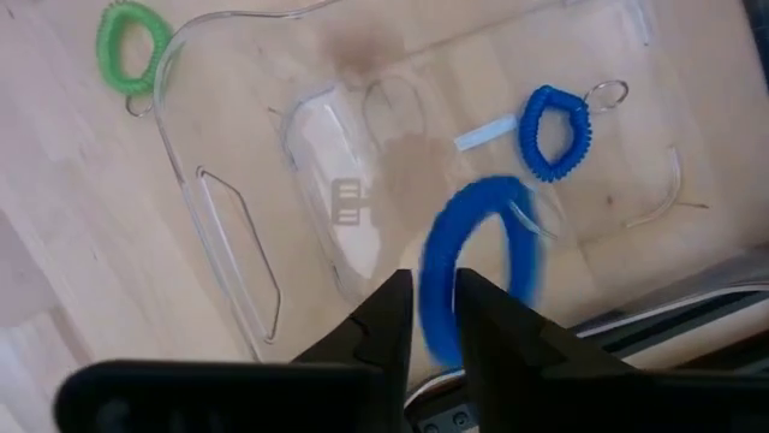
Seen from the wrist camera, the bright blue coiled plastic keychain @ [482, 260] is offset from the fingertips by 0.051 meters to the right.
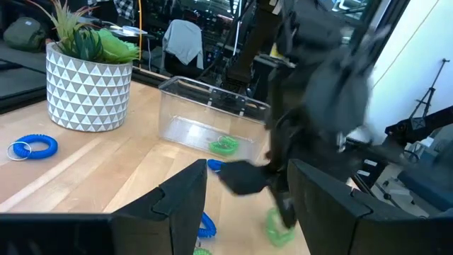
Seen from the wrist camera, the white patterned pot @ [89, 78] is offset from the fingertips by 0.232 meters to the left.
